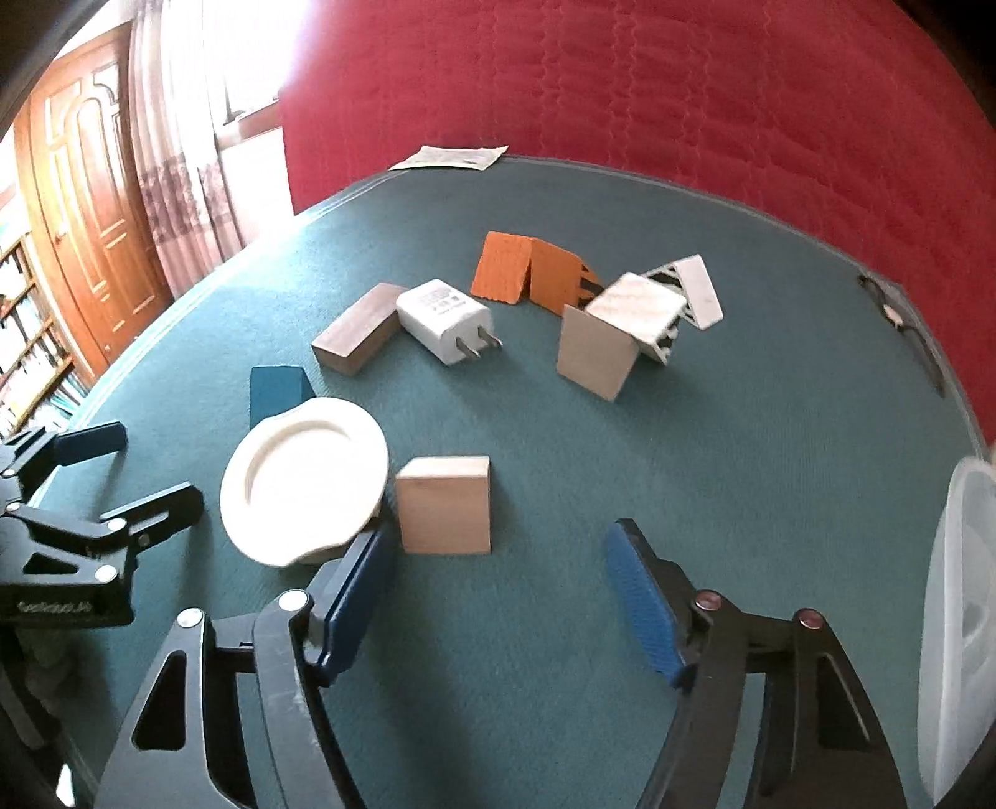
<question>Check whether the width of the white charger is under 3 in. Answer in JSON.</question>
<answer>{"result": true}</answer>
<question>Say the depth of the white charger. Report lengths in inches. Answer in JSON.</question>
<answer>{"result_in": 6.4}</answer>
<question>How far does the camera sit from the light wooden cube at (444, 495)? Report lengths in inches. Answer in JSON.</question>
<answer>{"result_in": 4.6}</answer>
